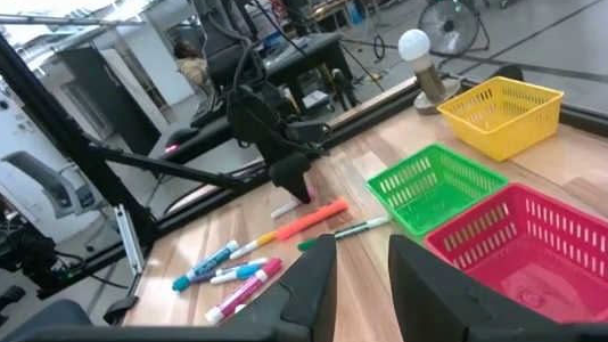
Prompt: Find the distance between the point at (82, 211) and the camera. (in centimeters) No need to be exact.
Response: Its depth is about 327 cm.

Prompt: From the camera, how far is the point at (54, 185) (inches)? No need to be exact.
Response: About 127 in.

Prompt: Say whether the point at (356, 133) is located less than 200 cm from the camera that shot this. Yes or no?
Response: Yes

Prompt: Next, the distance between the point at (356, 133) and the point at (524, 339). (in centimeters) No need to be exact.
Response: 77 cm

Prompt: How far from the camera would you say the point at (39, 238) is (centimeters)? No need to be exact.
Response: I'd estimate 81 cm.

